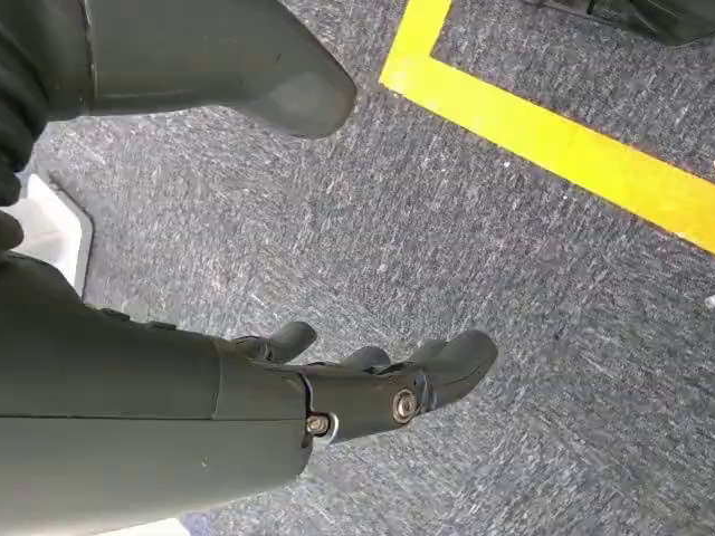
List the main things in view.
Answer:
Dark robotic hand, carpet, yellow floor marking, white object at left, dark object at top right
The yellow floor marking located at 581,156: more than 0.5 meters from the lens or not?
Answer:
Yep
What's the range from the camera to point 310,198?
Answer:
Approx. 1.075 meters
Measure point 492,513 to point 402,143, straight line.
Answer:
Approx. 0.720 meters
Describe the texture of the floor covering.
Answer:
Flecked, streaky grey carpet
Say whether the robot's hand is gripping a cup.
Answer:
No, there is no cup in the robot's hand.
